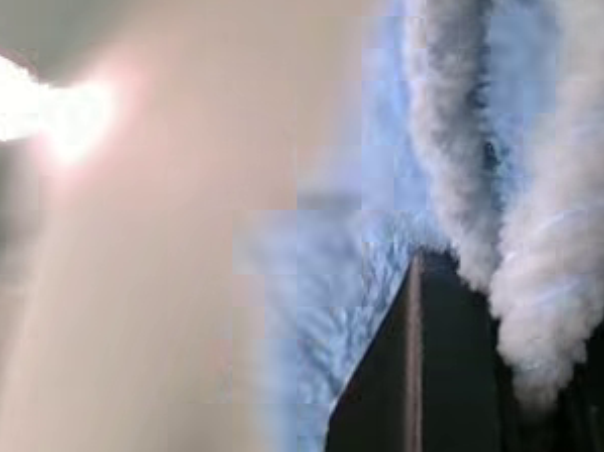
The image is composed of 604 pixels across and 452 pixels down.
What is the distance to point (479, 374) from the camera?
6.3 cm

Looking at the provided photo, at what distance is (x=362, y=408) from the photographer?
0.214 feet

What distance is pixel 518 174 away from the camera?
0.067m

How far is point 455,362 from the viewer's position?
64 millimetres

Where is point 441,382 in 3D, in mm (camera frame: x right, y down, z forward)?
(11, 12, 63)

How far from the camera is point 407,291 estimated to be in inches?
2.70

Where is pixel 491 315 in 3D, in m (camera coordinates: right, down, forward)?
(0.016, 0.008, 0.066)

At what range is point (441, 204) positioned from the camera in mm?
70

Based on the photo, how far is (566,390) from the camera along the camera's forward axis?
0.205 feet

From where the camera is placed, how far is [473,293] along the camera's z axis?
67 millimetres

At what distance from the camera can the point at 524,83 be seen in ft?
0.221

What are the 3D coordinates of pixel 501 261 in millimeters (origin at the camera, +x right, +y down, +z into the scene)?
(17, 3, 67)
